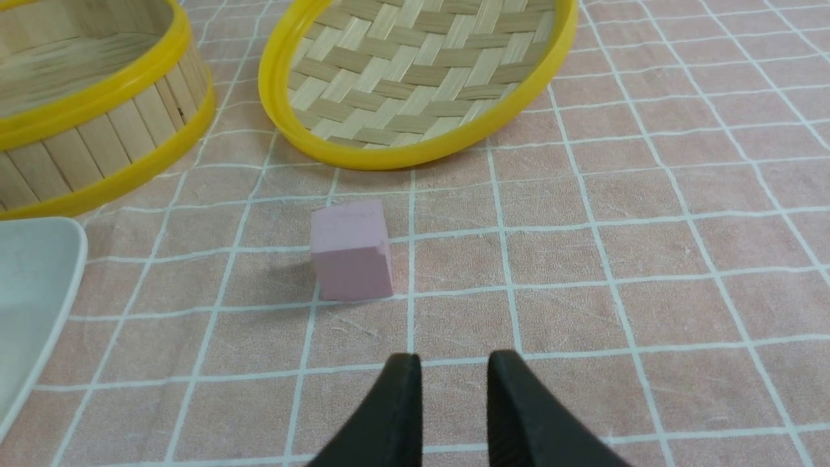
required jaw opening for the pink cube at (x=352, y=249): 3.5 centimetres
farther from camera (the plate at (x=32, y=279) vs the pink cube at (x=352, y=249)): the plate
